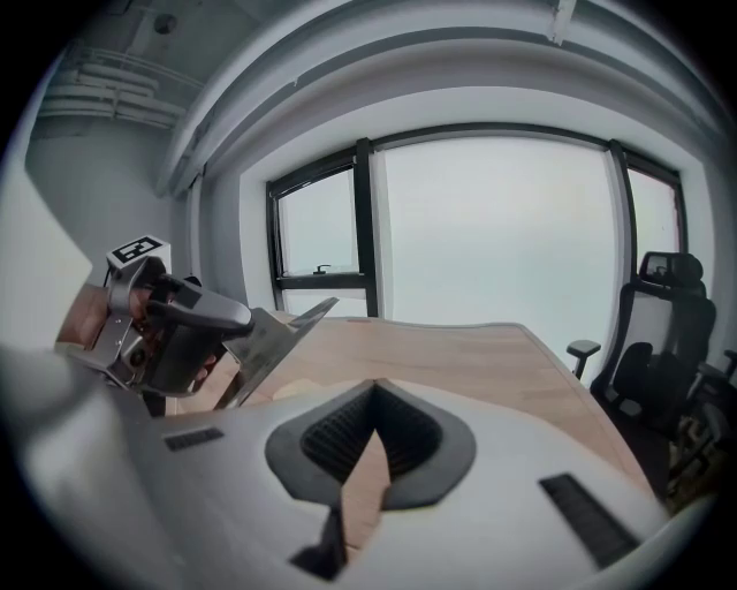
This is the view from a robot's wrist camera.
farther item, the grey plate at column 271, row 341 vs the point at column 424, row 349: The point at column 424, row 349.
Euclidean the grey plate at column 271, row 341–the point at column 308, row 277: 46.5 in.
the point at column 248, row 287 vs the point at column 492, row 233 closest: The point at column 492, row 233.
